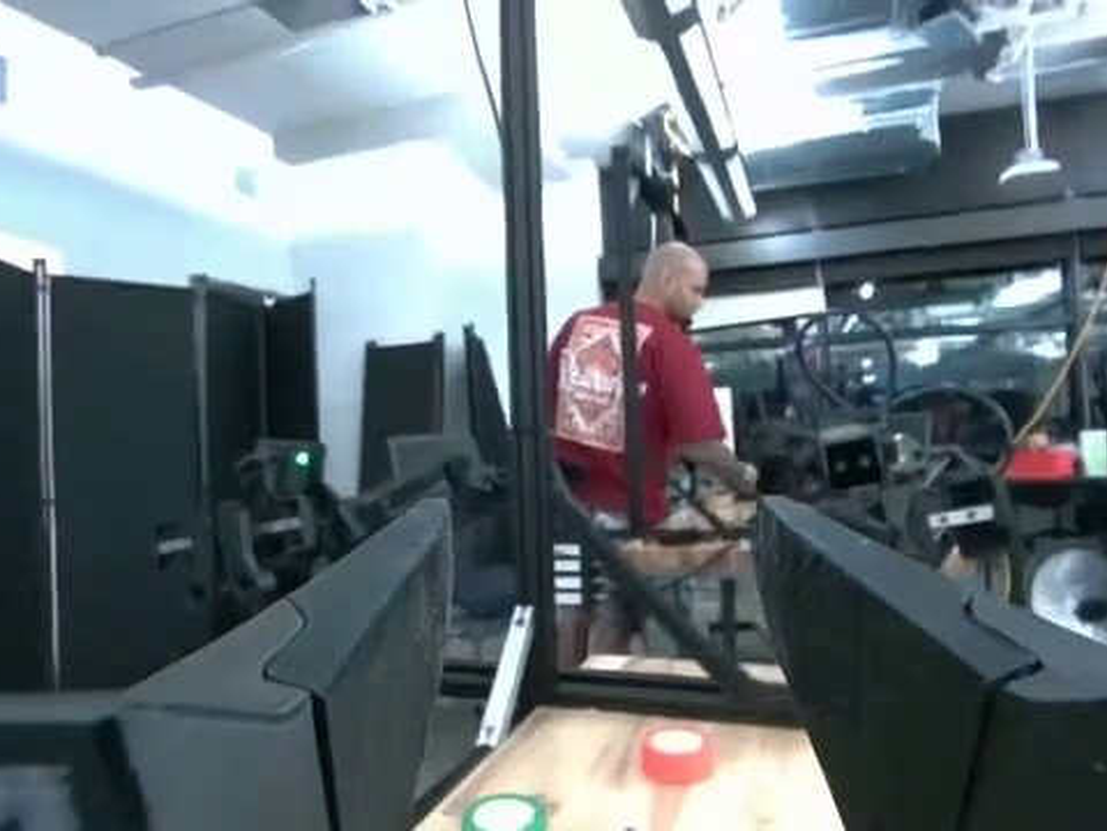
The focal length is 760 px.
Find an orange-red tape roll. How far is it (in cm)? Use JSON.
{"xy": [679, 753], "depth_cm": 62.5}
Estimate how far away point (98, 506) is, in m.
2.714
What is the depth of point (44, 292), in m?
2.689
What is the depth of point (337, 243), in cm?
424.8
